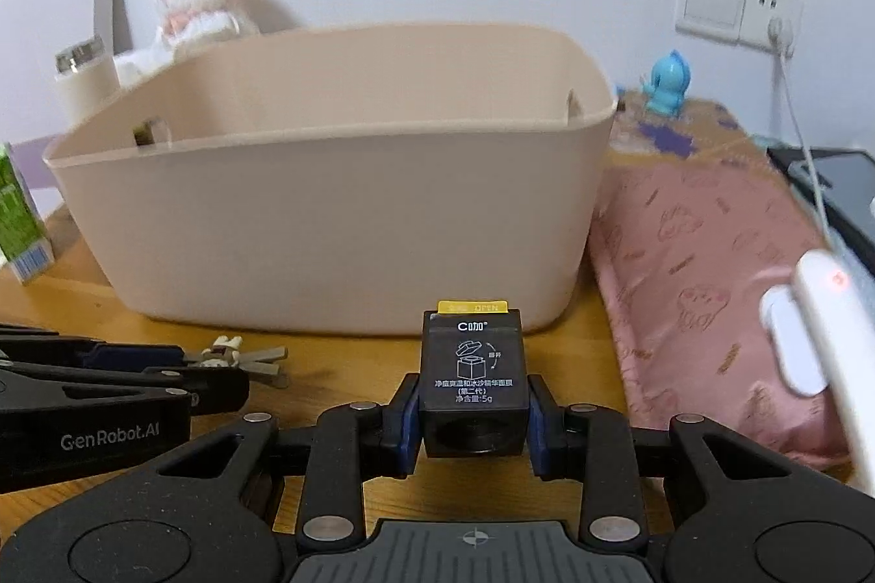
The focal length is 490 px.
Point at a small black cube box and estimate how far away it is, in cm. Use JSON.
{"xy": [475, 385], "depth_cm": 12.3}
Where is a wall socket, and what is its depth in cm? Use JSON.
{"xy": [738, 5], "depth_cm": 45.9}
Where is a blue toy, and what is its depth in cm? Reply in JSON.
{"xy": [666, 80], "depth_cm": 46.6}
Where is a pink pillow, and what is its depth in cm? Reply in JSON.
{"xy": [705, 274], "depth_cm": 19.4}
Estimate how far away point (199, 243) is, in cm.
18.2
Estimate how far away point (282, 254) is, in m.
0.186
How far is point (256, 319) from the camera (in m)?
0.216
